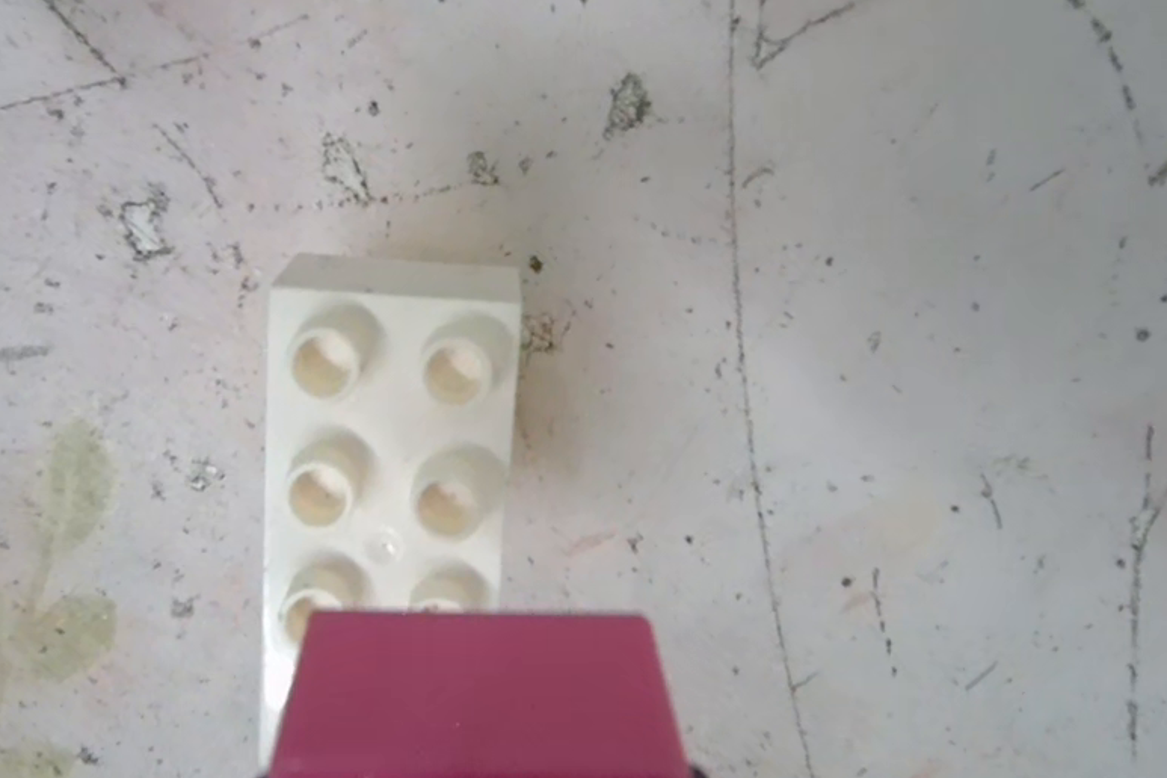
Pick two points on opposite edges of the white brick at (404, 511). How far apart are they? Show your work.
True size: about 3.0 cm
Opposite edges: (263, 507), (503, 514)
Size in the image = sqrt((503 - 263)^2 + (514 - 507)^2) = 240 px
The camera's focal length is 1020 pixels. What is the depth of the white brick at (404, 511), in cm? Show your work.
Depth = focal length * true size / size in the image = 1020 * 3.0 / 240 = 12.8 cm
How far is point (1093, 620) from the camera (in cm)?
19.3
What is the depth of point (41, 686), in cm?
20.3
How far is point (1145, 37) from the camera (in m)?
0.172
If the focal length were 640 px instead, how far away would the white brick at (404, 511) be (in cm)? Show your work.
Depth = focal length * true size / size in the image = 640 * 3.0 / 240 = 8.0 cm
